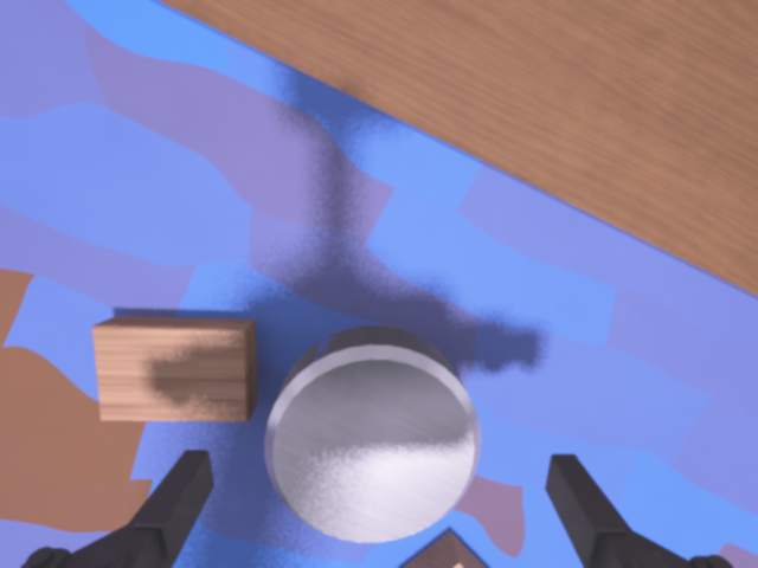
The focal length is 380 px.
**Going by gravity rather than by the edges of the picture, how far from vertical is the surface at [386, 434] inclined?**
90°

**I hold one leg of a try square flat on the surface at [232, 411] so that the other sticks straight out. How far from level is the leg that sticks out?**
90°

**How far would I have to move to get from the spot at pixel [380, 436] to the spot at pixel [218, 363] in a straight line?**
2.8 inches

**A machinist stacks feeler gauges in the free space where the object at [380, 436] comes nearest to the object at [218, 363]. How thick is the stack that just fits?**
0.4 inches

